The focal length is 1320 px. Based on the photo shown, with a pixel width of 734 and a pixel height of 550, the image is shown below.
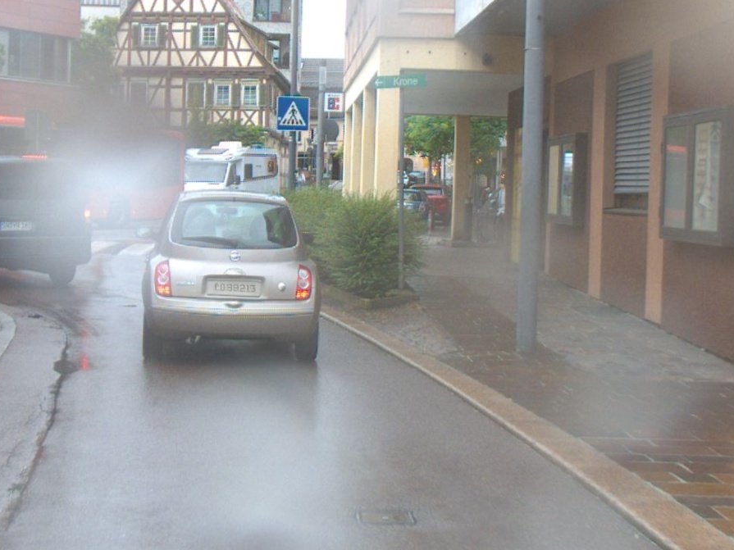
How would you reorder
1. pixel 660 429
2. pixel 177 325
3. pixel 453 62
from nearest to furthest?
pixel 660 429, pixel 177 325, pixel 453 62

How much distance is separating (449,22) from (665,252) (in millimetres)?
6909

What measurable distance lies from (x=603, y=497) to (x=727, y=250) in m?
6.02

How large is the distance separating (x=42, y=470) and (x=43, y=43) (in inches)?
1562

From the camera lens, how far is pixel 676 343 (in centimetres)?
1327

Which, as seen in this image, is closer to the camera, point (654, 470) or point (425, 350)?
point (654, 470)

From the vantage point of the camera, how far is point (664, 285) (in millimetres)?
14507

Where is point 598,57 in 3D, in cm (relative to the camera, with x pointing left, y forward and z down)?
(-307, 1774, -276)

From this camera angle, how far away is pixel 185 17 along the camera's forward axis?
69.1 meters

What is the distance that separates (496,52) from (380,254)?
15.6 ft

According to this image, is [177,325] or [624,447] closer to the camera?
[624,447]

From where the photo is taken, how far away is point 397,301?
16.8 meters

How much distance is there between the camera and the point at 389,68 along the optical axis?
66.3ft

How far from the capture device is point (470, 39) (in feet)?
66.6

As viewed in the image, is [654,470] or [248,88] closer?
[654,470]

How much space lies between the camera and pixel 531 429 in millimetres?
8897

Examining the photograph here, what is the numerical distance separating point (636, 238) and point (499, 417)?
22.5 ft

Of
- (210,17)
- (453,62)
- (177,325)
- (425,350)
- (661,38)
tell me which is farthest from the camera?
(210,17)

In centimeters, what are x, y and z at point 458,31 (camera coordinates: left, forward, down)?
(-140, 2017, -354)

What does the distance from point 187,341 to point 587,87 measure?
8688mm

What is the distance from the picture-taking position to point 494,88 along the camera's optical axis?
24.2 meters

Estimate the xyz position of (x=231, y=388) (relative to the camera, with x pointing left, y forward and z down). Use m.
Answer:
(1.19, 11.60, 0.95)

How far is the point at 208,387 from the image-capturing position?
1104 cm
